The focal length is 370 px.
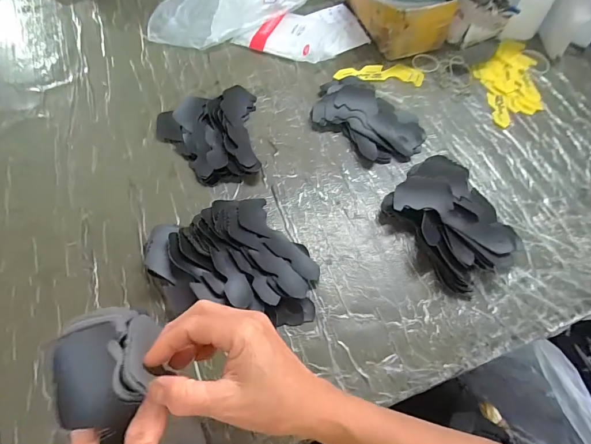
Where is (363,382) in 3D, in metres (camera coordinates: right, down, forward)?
(0.072, 0.169, 0.391)

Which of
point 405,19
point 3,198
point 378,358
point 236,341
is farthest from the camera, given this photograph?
point 405,19

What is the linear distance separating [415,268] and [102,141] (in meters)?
0.470

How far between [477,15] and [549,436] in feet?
2.304

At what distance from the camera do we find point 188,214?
0.491 meters

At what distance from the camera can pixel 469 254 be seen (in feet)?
1.418

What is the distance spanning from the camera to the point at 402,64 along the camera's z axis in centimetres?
63.7

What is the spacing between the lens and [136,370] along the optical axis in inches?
10.21

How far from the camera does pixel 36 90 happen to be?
0.595 metres

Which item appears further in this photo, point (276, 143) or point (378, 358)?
point (276, 143)

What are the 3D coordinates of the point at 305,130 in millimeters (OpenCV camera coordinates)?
(15, -141, 569)

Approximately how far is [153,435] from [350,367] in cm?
21.7

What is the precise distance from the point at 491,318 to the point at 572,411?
0.615ft

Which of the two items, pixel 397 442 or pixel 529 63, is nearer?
pixel 397 442

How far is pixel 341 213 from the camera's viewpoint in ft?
1.625

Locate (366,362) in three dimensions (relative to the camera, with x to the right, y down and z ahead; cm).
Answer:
(7.6, 15.1, 40.0)

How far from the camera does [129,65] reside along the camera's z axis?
622 millimetres

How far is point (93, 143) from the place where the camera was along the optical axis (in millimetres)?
538

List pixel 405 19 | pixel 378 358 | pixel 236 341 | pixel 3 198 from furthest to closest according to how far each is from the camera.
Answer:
pixel 405 19 → pixel 3 198 → pixel 378 358 → pixel 236 341

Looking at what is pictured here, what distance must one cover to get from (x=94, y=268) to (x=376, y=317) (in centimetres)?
34.2

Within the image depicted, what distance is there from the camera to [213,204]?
0.484 metres

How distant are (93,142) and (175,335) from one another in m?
0.396

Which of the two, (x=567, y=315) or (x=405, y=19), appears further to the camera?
(x=405, y=19)
